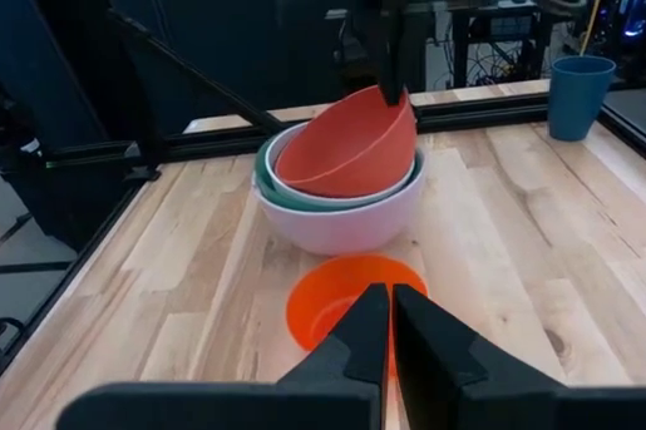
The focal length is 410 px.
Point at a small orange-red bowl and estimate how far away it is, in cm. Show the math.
Position in the image: (329, 288)
Endpoints: (287, 320), (404, 264)
Apparent span = sqrt((404 - 287)^2 + (320 - 264)^2) = 130 px
Real span: about 11.6 cm
Distance = focal length * real span / apparent span = 410 * 11.6 / 130 = 36.6 cm
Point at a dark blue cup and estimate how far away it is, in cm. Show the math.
Position in the image: (580, 73)
Endpoints: (573, 140), (585, 56)
Apparent span = sqrt((585 - 573)^2 + (140 - 56)^2) = 85 px
Real span: about 11.9 cm
Distance = focal length * real span / apparent span = 410 * 11.9 / 85 = 57.4 cm
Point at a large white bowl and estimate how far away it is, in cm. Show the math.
Position in the image: (354, 231)
Endpoints: (272, 224), (416, 203)
Apparent span = sqrt((416 - 272)^2 + (224 - 203)^2) = 146 px
Real span: about 14.3 cm
Distance = focal length * real span / apparent span = 410 * 14.3 / 146 = 40.2 cm
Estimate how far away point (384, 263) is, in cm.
38.2
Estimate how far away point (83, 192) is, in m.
1.790
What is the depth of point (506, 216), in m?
0.474
